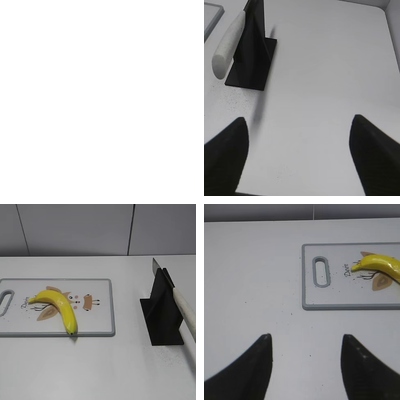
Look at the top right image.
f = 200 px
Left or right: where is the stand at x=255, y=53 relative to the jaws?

Left.

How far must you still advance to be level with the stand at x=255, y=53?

Approx. 29.9 cm.

